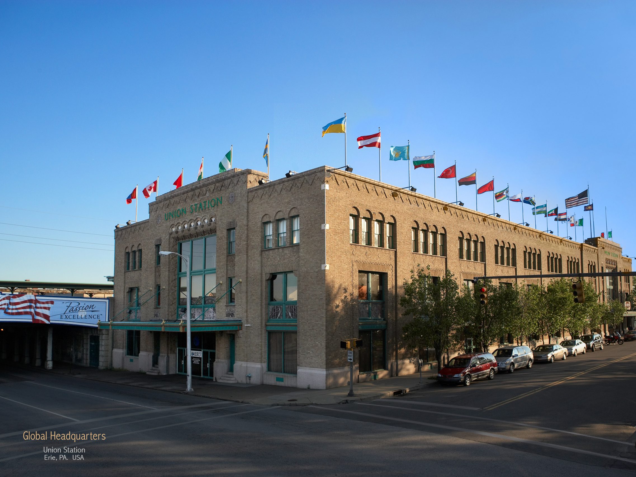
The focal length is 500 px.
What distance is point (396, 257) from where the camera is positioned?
35774mm

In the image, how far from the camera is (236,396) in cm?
2791

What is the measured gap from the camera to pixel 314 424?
763 inches

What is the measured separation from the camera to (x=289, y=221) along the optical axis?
107ft

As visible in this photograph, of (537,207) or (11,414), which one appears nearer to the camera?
(11,414)

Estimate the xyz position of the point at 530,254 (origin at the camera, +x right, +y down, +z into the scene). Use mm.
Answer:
(23706, 1808, 55979)

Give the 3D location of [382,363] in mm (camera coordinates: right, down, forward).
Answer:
(4367, 8513, 34137)

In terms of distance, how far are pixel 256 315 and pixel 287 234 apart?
5877 millimetres

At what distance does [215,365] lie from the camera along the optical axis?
35.7 metres

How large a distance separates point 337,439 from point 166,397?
15.4 metres

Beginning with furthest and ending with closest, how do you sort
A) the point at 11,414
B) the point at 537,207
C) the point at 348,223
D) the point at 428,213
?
the point at 537,207, the point at 428,213, the point at 348,223, the point at 11,414

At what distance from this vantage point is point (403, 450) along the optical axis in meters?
15.2

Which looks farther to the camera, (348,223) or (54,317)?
(54,317)

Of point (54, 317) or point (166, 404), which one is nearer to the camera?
point (166, 404)

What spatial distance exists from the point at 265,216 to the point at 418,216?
12259 mm

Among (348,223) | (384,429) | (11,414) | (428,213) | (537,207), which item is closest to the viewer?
(384,429)

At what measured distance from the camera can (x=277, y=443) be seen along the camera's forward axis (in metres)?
16.1

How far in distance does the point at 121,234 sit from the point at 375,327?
97.3 ft

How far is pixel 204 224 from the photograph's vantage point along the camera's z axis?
38668 millimetres

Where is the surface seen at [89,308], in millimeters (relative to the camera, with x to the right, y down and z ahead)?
(-21674, 6621, 47201)

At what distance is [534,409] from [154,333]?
3110cm

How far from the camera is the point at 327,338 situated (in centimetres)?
2955

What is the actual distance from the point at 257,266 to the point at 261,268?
1.36ft
